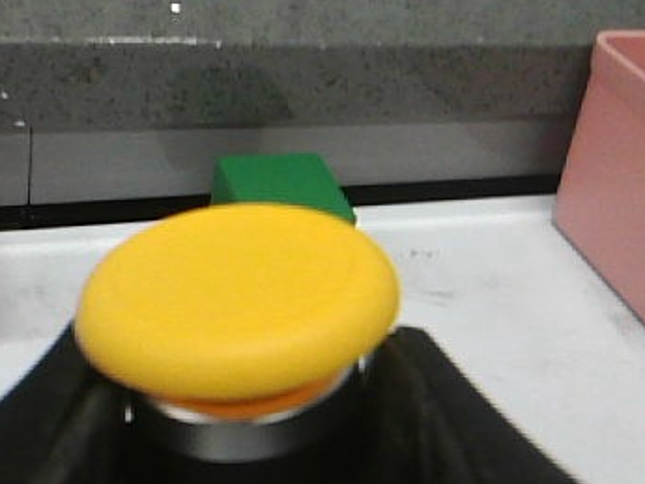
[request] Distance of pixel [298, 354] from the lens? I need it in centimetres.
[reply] about 9.8 centimetres
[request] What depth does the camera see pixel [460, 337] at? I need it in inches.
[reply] about 16.0 inches
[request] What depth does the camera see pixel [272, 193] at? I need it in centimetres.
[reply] about 38.1 centimetres
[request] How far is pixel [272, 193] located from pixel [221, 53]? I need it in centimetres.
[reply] about 6.4 centimetres
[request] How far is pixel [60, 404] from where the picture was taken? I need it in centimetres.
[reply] about 9.4 centimetres
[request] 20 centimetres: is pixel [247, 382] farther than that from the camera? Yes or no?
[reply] no
